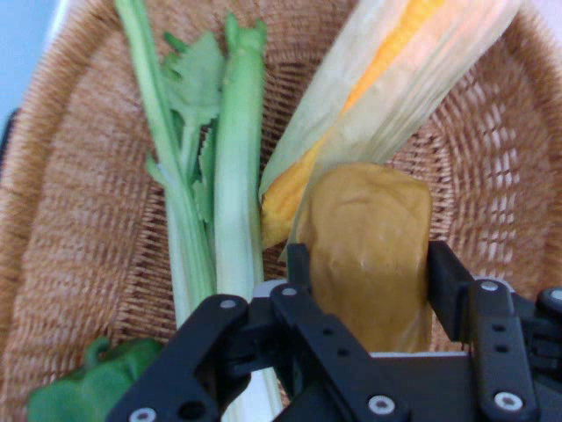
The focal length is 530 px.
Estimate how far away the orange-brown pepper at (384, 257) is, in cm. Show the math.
Actual span ~ 3.9 cm
Edges: (310, 258), (426, 257)
Span in pixels = sqrt((426 - 310)**2 + (258 - 257)**2) = 116 px
Depth = focal length * actual span / span in pixels = 530 * 3.9 / 116 = 17.8 cm
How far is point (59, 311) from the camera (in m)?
0.28
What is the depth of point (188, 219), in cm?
26.4
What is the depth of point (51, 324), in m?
0.28
